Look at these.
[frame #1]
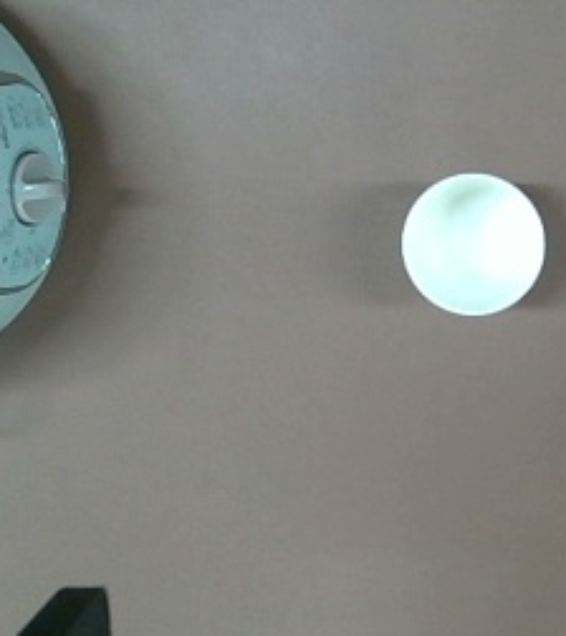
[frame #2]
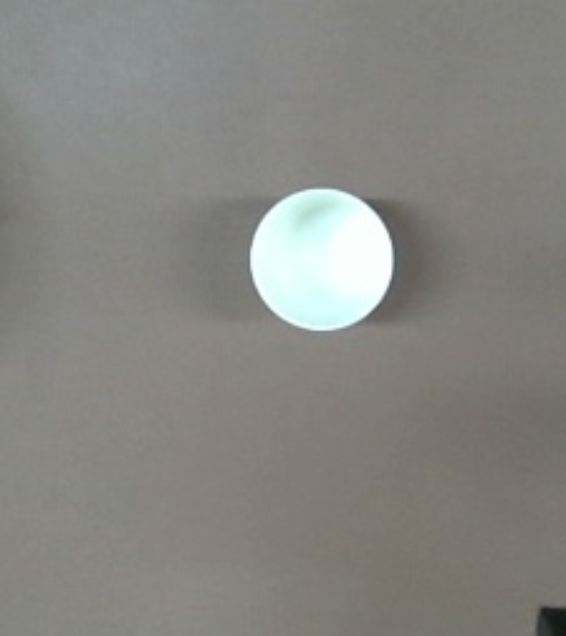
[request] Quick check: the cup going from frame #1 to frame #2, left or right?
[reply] Left
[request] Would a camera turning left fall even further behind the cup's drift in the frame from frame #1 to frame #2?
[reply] No
